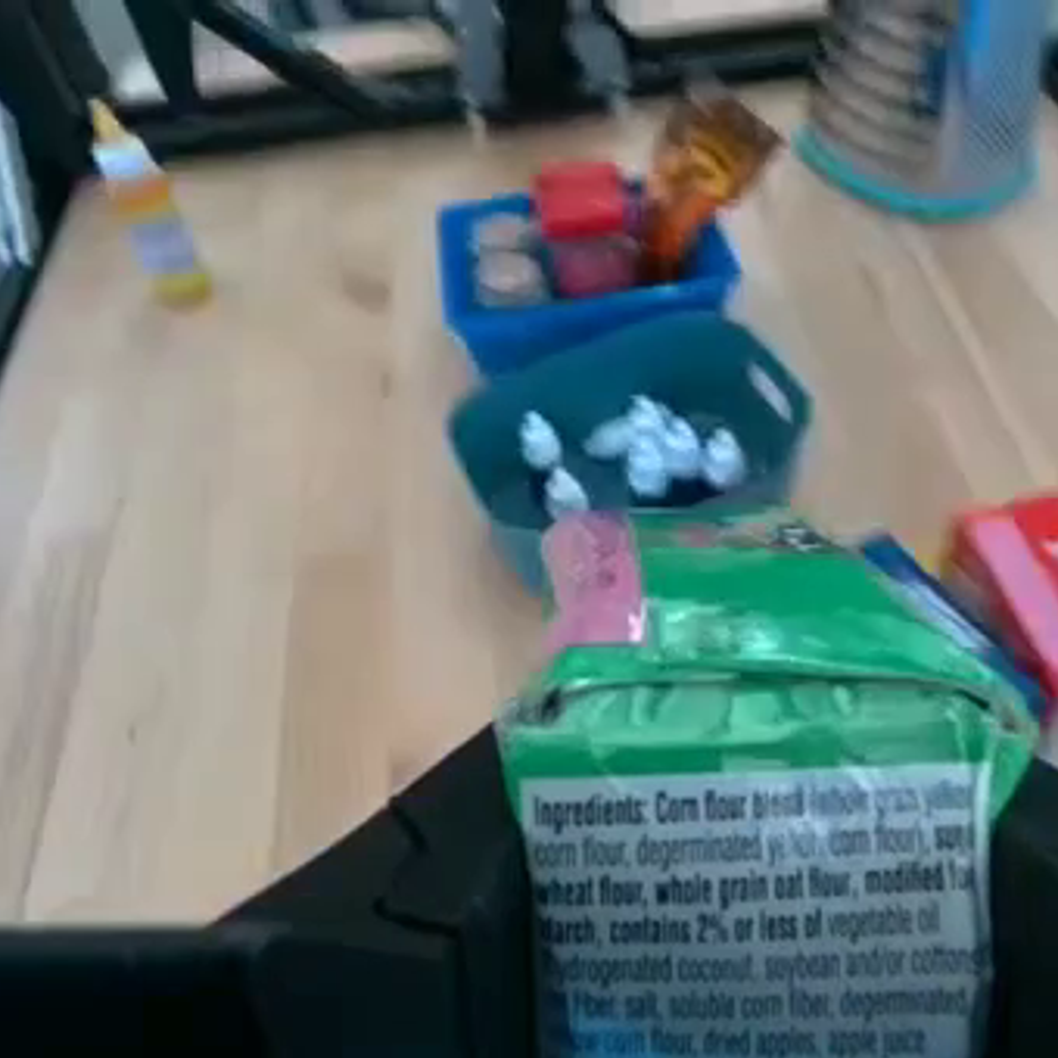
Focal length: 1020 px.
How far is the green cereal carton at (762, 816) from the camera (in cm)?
7.5
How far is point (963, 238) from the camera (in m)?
0.63
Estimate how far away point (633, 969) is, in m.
0.08
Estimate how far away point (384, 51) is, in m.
0.82
